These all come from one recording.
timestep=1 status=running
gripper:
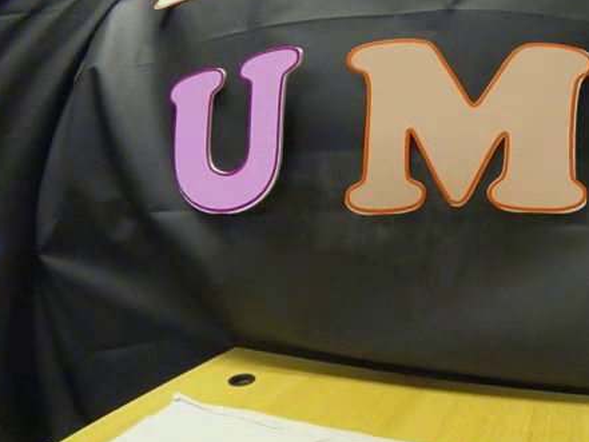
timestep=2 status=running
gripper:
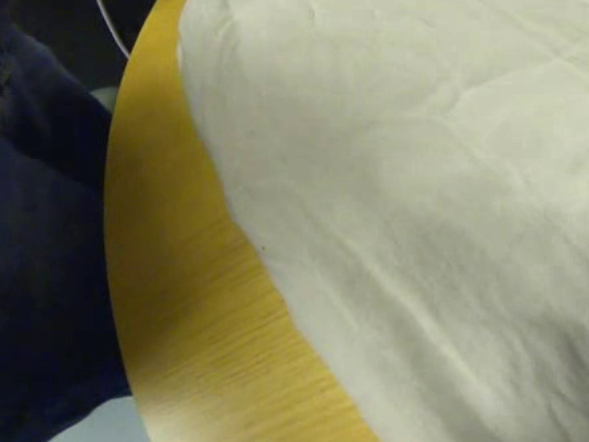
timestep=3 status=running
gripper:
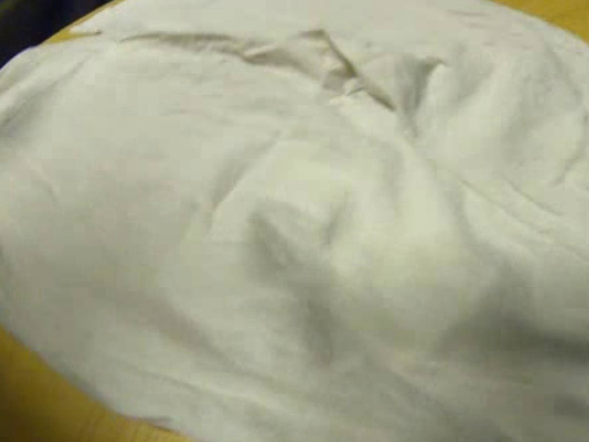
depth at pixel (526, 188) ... 7 in
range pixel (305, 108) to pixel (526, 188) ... 5 in
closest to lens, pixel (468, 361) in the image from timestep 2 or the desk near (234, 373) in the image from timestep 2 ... pixel (468, 361) in the image from timestep 2
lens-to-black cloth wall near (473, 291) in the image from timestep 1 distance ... 21 in
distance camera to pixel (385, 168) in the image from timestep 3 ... 7 in
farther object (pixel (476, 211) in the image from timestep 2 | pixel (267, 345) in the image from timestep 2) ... pixel (267, 345) in the image from timestep 2
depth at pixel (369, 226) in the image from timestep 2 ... 7 in
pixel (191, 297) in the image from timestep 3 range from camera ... 7 in
